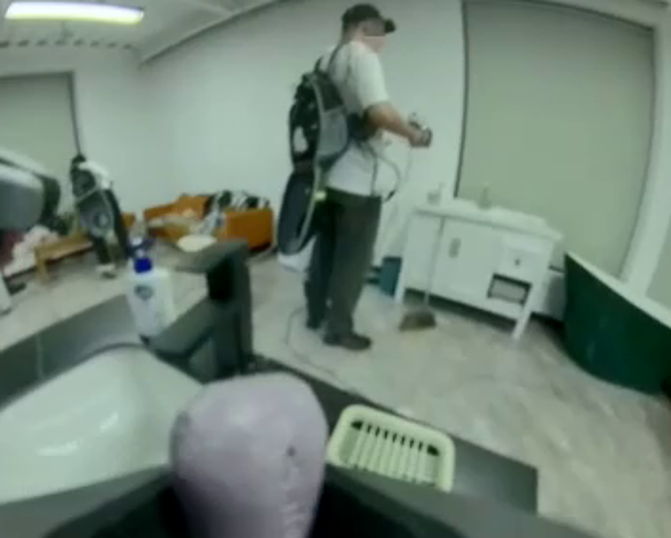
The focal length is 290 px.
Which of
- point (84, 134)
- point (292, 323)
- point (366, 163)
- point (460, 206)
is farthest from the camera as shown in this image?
point (84, 134)

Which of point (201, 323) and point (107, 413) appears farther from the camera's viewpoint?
point (107, 413)

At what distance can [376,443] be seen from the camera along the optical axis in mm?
272

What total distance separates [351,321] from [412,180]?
63.44 inches

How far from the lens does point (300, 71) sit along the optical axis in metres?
2.75

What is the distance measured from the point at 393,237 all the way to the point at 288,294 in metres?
1.19

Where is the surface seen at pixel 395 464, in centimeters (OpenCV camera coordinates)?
(7.1, 19.2, 25.4)

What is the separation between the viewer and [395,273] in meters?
2.51

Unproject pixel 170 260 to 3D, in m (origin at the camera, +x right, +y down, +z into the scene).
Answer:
(-1.981, -0.167, 3.116)

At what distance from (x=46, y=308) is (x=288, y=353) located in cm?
262.7

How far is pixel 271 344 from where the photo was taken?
1.75 meters

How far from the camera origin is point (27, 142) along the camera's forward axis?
96.51 inches

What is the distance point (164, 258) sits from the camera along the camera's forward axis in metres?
3.18

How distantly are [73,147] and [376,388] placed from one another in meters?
5.01

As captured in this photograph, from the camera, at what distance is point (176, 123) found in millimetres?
3615

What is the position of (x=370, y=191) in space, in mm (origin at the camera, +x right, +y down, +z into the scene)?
(174, -370, 1423)

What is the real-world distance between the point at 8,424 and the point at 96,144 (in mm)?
4698

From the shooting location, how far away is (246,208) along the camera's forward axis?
132.79 inches

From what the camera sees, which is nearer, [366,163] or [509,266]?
[366,163]

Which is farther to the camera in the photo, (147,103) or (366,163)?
(147,103)

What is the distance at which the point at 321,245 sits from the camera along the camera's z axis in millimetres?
1652

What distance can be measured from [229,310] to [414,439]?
24.8 centimetres

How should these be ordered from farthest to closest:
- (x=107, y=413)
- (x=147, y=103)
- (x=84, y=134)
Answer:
1. (x=147, y=103)
2. (x=84, y=134)
3. (x=107, y=413)
